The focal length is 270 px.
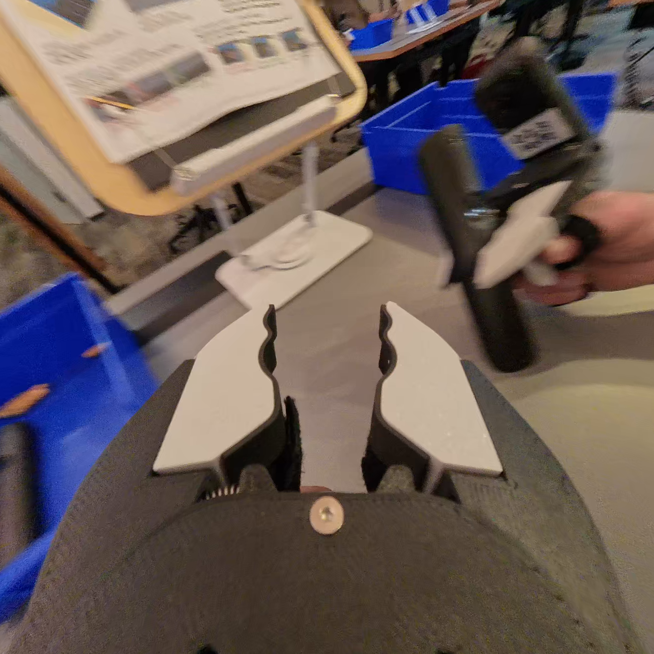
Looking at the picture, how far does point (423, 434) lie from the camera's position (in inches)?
2.65

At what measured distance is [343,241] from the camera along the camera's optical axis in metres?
0.44

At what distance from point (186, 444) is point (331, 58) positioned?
1.491ft

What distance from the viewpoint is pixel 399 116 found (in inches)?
20.21

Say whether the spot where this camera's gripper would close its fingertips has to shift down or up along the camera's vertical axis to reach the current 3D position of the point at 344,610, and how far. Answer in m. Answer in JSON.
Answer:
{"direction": "down", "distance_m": 0.051}

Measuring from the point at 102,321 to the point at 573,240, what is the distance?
0.43 m

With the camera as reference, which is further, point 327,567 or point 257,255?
point 257,255

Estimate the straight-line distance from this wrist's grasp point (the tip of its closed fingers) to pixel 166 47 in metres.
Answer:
0.35

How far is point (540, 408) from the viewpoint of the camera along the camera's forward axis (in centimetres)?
23.0

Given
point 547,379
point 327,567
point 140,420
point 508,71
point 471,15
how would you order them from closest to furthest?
1. point 327,567
2. point 140,420
3. point 508,71
4. point 547,379
5. point 471,15

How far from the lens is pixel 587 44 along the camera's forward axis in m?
2.94

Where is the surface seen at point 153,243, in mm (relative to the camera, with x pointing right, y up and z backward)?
(-1496, 724, -2365)

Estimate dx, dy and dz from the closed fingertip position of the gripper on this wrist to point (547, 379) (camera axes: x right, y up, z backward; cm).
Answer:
(19.4, -5.7, -10.0)

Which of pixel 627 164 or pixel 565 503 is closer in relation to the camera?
pixel 565 503

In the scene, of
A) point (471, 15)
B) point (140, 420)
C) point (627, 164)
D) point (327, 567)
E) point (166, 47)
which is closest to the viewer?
point (327, 567)

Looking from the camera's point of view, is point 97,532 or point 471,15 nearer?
point 97,532

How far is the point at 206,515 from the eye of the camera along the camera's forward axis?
0.05m

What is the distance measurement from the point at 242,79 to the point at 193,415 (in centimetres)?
37.1

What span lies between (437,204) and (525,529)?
0.605 feet

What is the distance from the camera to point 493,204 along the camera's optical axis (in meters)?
0.23

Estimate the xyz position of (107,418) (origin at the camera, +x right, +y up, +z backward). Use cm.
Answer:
(-26.0, -10.9, -32.6)

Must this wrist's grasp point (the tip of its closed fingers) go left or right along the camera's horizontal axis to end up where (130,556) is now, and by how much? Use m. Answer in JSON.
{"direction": "left", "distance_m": 0.032}

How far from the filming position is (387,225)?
444 millimetres

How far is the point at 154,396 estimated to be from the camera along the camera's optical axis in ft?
0.25

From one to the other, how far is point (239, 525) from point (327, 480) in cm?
20.9

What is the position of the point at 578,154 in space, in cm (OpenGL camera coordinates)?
(17.8, 12.2, -19.4)

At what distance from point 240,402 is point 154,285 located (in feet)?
1.69
